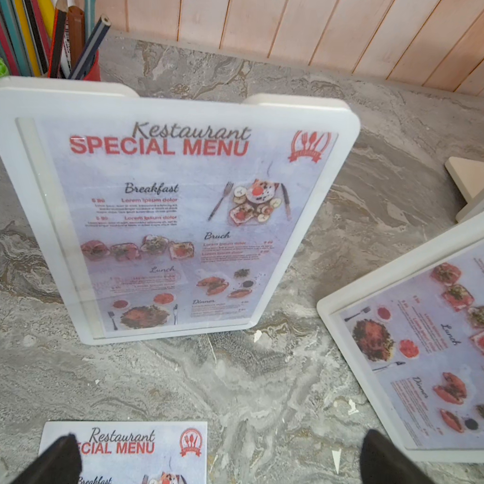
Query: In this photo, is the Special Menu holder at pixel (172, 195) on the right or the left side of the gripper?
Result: left
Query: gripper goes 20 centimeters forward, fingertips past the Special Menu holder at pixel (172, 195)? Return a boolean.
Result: True
